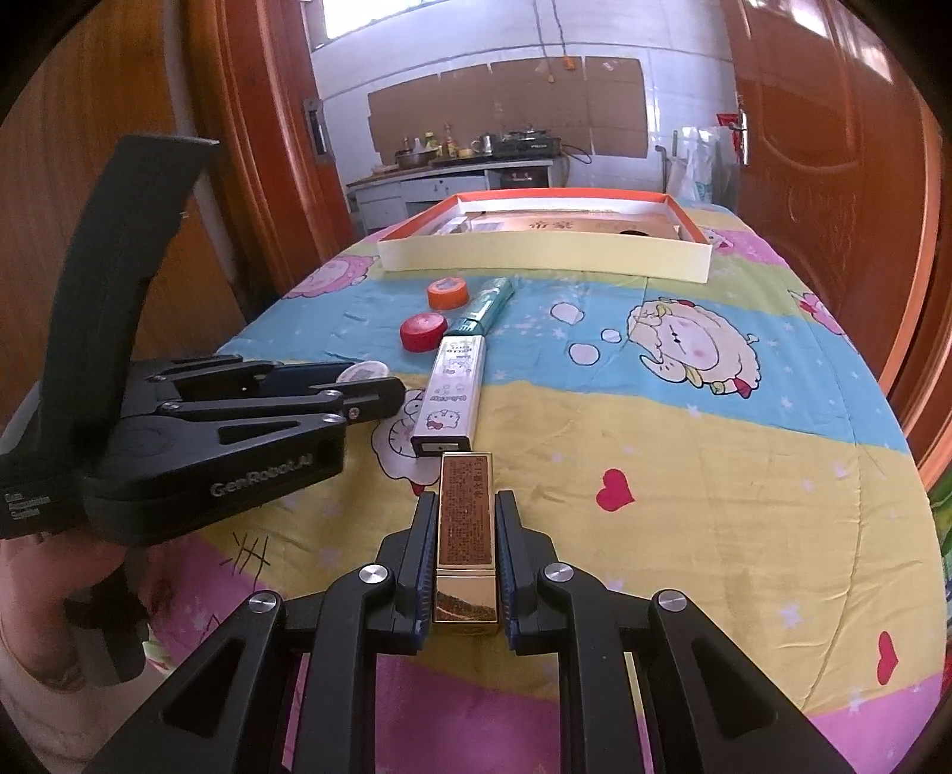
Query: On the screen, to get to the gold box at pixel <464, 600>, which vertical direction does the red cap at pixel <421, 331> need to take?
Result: down
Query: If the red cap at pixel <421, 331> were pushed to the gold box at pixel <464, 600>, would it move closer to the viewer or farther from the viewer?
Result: closer
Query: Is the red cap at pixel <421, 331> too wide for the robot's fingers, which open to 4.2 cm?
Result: no
